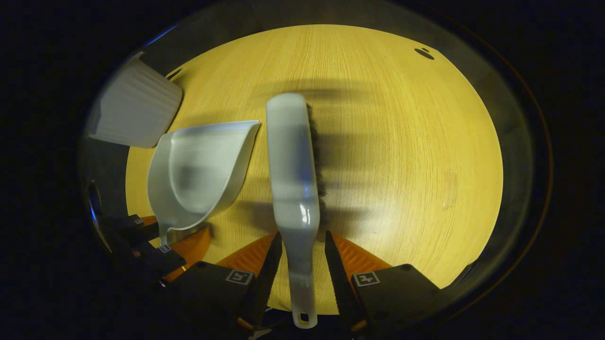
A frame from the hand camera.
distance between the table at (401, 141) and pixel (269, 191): 6 inches.
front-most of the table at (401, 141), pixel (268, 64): The table at (401, 141).
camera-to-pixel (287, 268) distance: 6 inches.
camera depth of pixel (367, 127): 6 inches.
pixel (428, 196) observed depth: 5 inches.
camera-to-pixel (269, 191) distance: 6 inches.
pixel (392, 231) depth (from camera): 5 inches.
